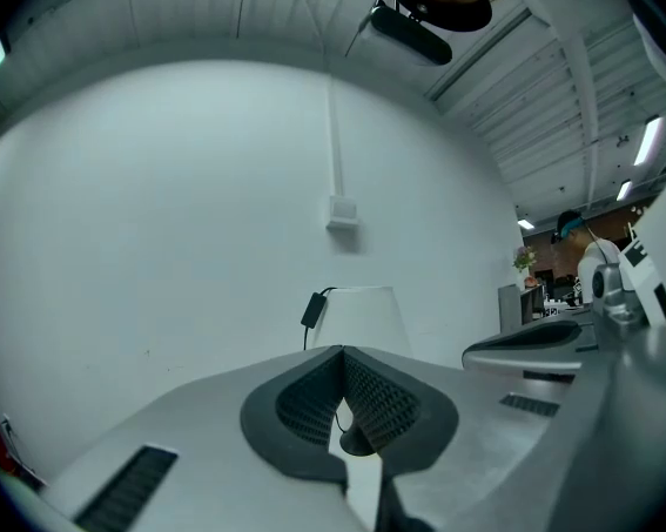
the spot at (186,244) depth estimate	37 cm
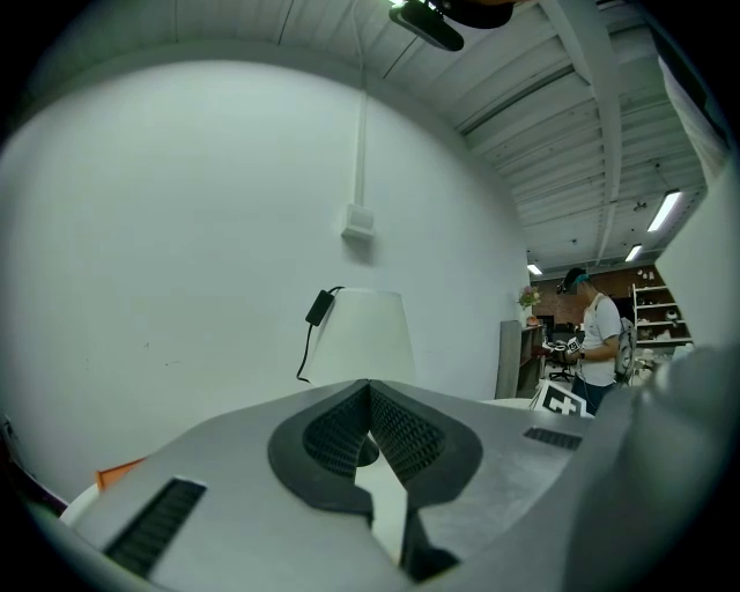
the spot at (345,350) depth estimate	26 cm
